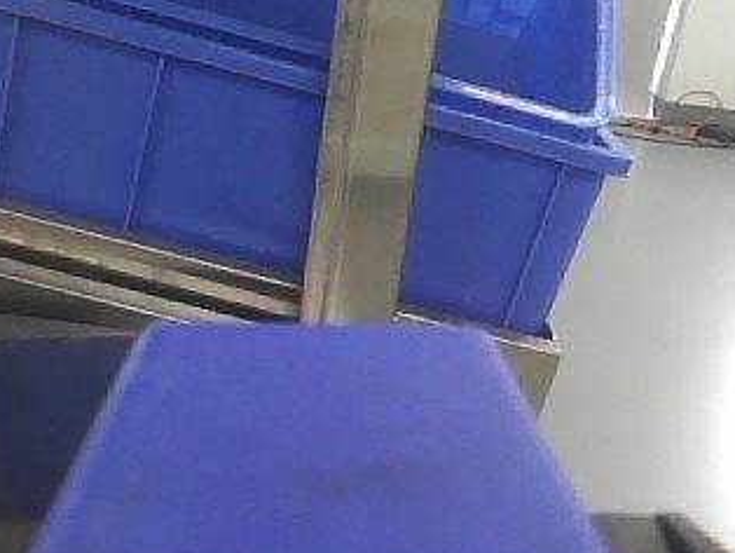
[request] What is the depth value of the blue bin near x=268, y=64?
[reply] 79.1 centimeters
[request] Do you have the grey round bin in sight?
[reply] no
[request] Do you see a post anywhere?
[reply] yes
